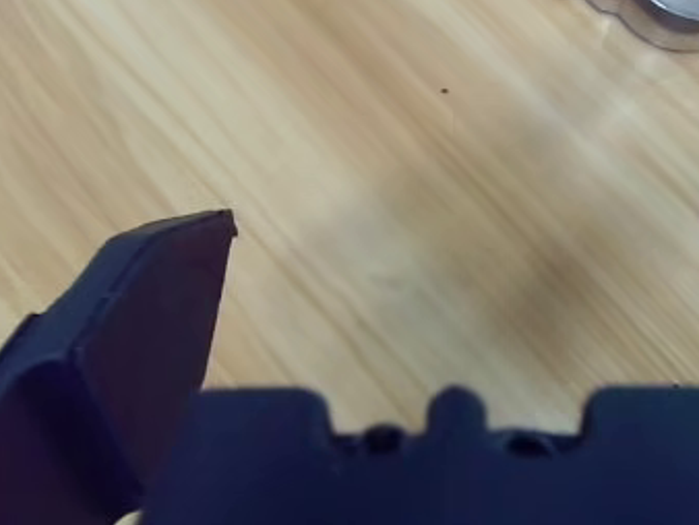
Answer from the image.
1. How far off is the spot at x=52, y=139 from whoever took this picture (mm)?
~296 mm
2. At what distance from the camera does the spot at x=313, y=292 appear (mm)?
~262 mm
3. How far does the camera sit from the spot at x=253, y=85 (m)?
~0.288 m
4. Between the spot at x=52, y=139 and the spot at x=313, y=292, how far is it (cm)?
~13.8 cm
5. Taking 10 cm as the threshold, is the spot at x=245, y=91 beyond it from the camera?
yes
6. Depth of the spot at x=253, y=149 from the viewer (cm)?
~28.1 cm
